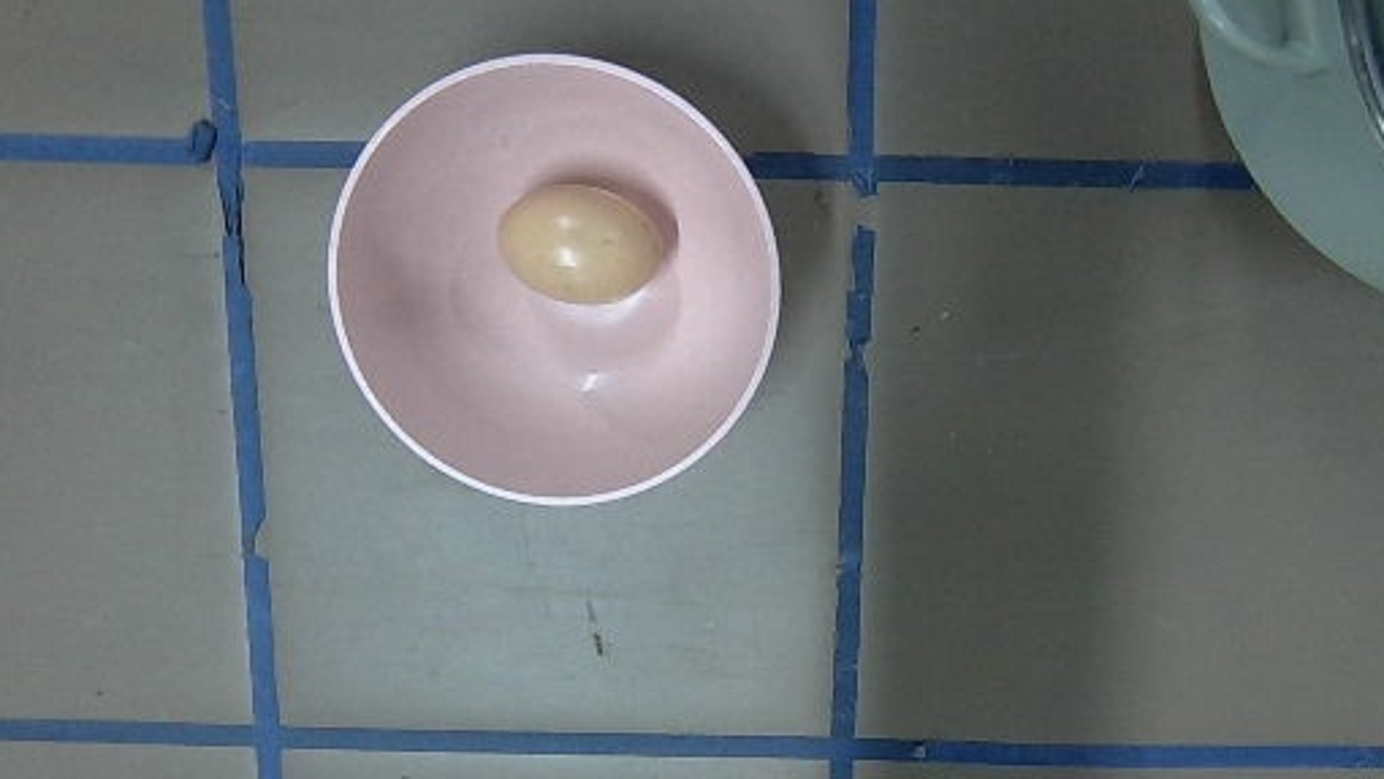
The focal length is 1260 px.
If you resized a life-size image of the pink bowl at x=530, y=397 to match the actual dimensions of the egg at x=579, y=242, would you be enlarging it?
no
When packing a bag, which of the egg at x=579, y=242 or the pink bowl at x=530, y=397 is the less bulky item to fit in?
the egg
